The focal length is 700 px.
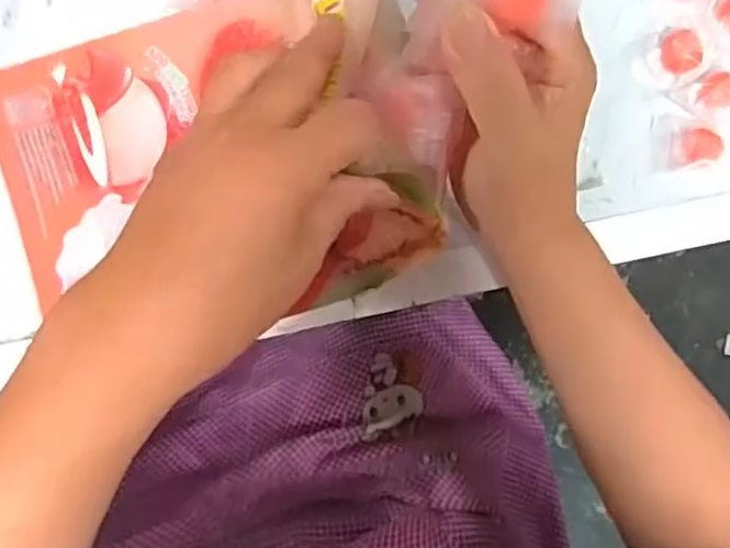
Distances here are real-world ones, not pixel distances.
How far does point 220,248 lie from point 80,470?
8.9 centimetres

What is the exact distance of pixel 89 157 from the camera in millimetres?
350

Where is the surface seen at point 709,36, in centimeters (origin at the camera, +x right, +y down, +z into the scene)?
(19.0, -13.1, 36.3)

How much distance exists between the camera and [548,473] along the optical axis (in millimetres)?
444

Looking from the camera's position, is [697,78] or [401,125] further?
[697,78]

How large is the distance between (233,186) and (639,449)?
21.8 centimetres

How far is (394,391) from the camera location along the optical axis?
0.427 metres

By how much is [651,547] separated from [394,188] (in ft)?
0.705

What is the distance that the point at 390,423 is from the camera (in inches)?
16.58

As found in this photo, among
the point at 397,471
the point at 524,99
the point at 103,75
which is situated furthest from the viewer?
the point at 397,471

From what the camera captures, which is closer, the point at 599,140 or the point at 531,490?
the point at 599,140

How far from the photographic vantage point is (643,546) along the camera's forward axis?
351mm

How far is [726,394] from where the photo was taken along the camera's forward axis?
3.471 feet

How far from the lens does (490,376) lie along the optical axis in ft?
1.509

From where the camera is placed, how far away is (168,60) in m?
0.334

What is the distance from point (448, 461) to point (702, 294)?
821 mm

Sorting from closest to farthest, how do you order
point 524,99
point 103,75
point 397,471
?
point 524,99
point 103,75
point 397,471

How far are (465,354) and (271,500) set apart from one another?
0.150 meters

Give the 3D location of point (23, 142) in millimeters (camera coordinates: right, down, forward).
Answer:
(-170, -67, 349)

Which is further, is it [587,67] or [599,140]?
[599,140]

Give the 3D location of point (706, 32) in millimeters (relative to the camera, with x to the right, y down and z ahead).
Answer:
(189, -134, 363)

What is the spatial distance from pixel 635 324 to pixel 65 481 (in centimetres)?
23.6

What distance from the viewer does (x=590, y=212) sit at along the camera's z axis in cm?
37.4
